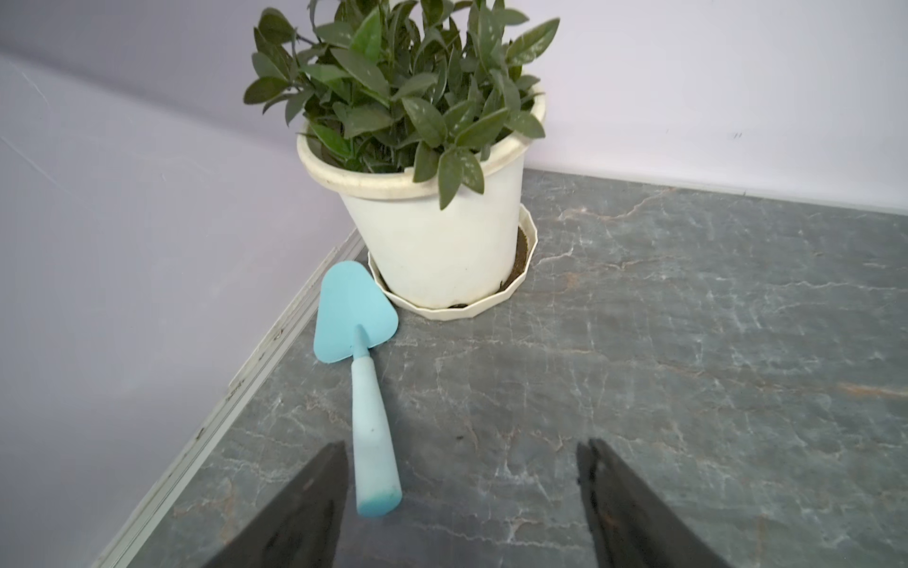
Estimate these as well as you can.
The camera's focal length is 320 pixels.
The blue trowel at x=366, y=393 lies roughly 153 mm from the fingertips.
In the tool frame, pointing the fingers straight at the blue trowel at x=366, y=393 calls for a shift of 66 mm left and 85 mm down.
